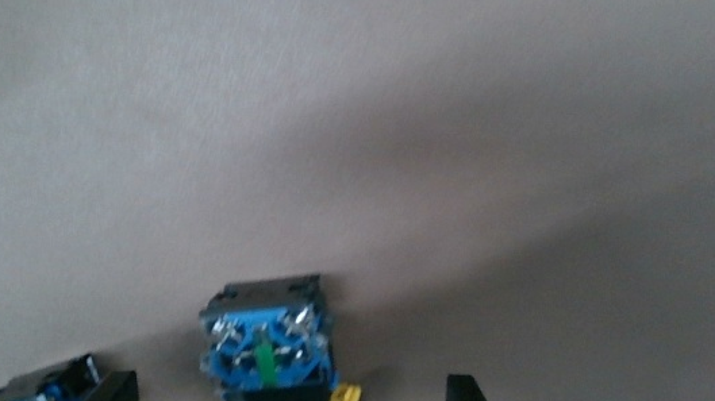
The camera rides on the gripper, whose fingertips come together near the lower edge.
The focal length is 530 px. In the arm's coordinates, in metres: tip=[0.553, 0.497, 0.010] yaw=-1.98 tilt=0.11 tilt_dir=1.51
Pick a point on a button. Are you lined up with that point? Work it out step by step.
Button: pixel (272, 389)
Going straight down, the gripper lands at: (297, 385)
Offset right in the picture ≈ -0.005 m
Offset up in the picture ≈ 0.006 m
Picture right, in the arm's axes = (cos(yaw), sin(yaw)) = (cos(-1.98), sin(-1.98)) = (-0.398, -0.917)
Picture up, in the arm's axes = (-sin(yaw), cos(yaw)) = (0.917, -0.398)
Move = offset right * picture right + offset up * picture up = -0.005 * (-0.398, -0.917) + 0.006 * (0.917, -0.398) = (0.007, 0.002) m
New position = tip + move = (0.553, 0.497) + (0.007, 0.002) = (0.560, 0.499) m
Distance to move = sqrt(0.007^2 + 0.002^2) = 0.007 m
Lined up (within 0.02 m)? 0.007 < 0.02, so yes
